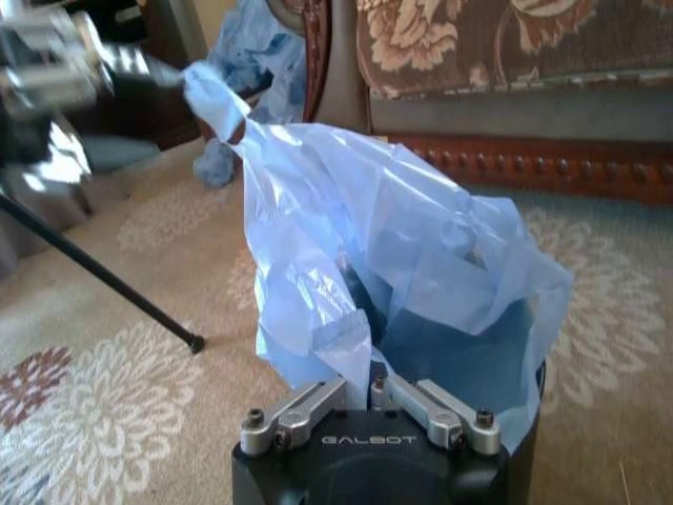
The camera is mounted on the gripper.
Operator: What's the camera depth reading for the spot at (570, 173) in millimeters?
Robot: 663 mm.
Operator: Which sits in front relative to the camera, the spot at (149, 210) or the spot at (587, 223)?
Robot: The spot at (587, 223).
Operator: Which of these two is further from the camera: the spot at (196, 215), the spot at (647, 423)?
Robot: The spot at (196, 215).
